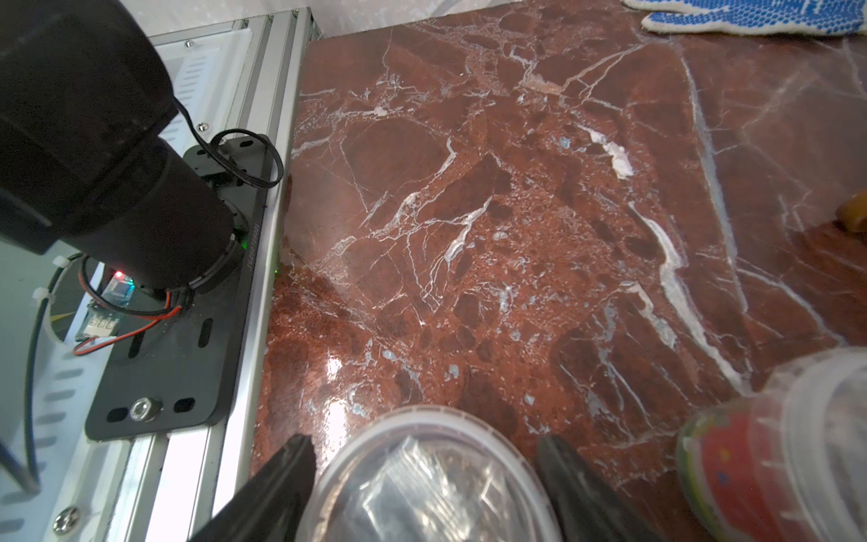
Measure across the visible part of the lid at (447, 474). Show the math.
Actual span ≈ 6.0 cm
Endpoints: (323, 474), (534, 474)
Span in pixels = 534 - 323 = 211 px
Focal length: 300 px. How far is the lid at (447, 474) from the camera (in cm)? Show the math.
Depth = focal length × actual span / span in pixels = 300 × 6.0 / 211 = 8.5 cm
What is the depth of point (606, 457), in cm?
13.2
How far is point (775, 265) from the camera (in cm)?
16.2
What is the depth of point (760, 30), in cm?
24.5
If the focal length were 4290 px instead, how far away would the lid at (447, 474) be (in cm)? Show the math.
Depth = focal length × actual span / span in pixels = 4290 × 6.0 / 211 = 122.0 cm
